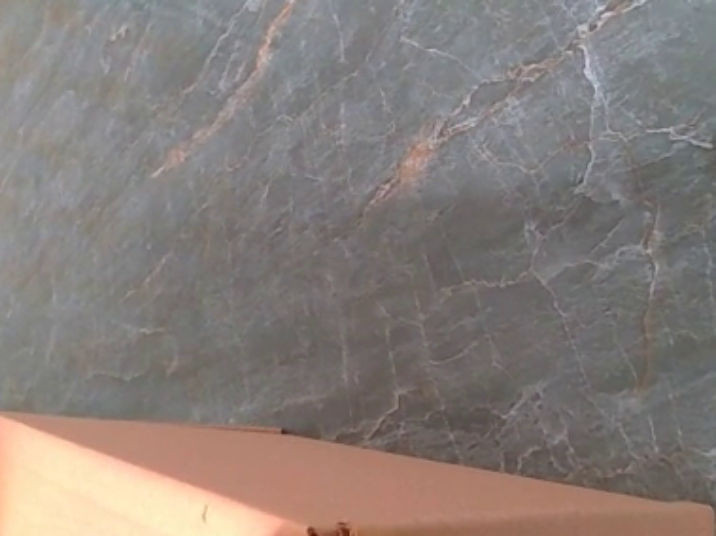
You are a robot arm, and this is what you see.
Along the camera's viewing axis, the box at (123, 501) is twelve centimetres out.
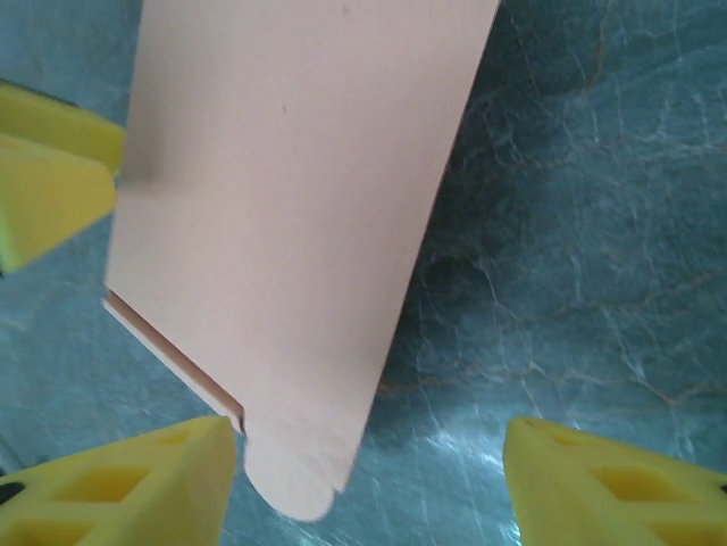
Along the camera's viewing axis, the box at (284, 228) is thirteen centimetres out.
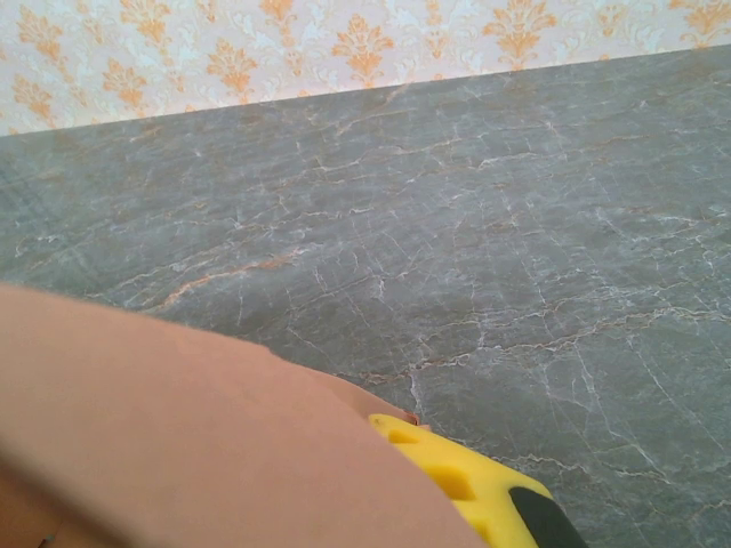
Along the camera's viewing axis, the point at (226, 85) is forty-eight centimetres out.
